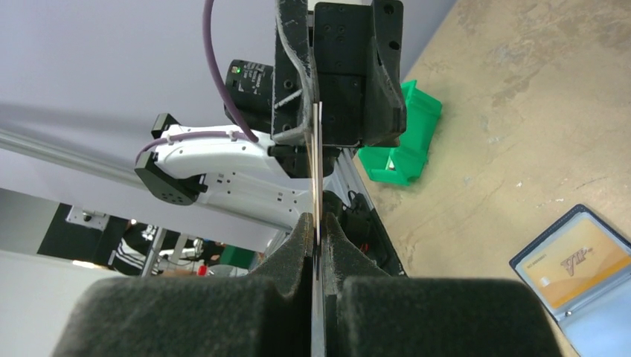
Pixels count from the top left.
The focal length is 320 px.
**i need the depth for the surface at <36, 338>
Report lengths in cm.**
245.0

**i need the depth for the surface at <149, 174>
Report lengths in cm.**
43.3

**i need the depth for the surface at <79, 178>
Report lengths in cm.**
95.7

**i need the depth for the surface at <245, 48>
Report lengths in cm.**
70.0

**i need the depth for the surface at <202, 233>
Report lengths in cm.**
113.1

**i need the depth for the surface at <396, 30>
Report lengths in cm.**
20.8

